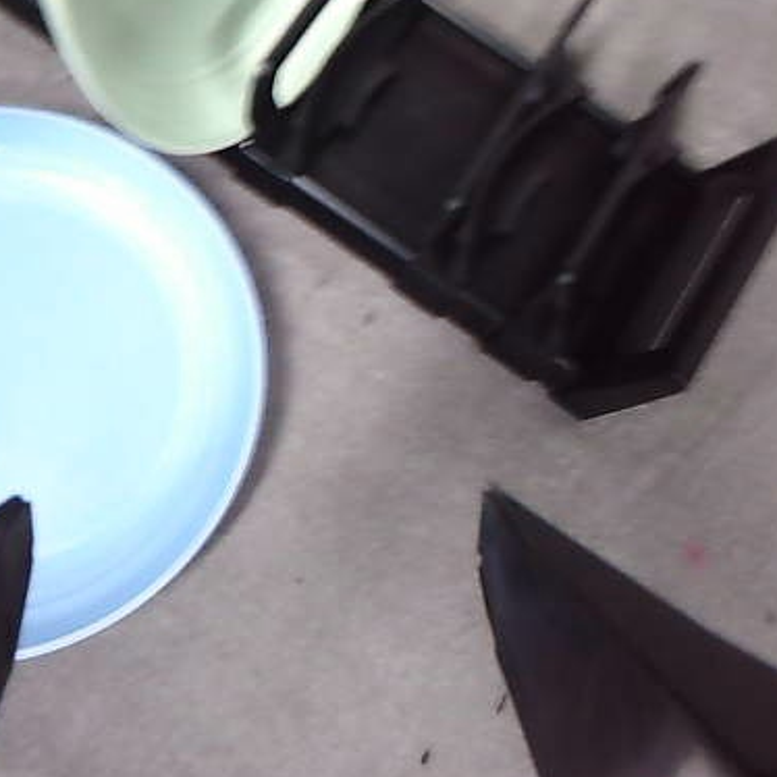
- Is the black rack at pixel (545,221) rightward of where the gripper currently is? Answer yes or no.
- yes
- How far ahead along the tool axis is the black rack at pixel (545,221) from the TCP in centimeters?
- ~27.4 centimetres
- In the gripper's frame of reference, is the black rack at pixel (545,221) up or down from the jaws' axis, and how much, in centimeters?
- 3.9 centimetres down
